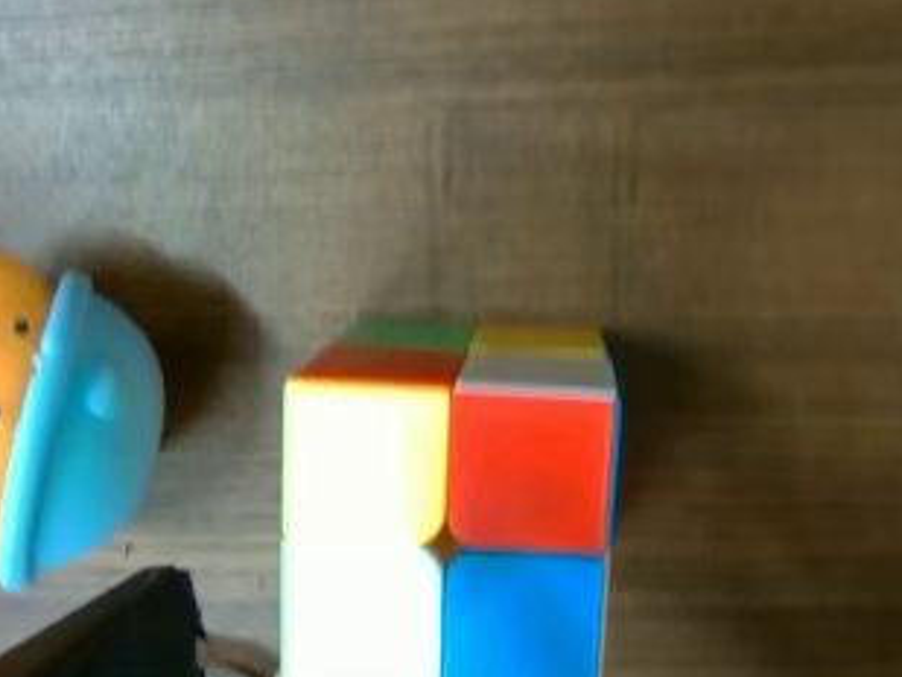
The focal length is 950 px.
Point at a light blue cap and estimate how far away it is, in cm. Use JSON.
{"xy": [86, 447], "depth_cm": 15.4}
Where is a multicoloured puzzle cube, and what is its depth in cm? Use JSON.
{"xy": [448, 418], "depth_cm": 14.3}
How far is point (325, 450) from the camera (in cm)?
14.4
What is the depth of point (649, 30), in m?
0.18
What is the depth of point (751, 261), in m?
0.19
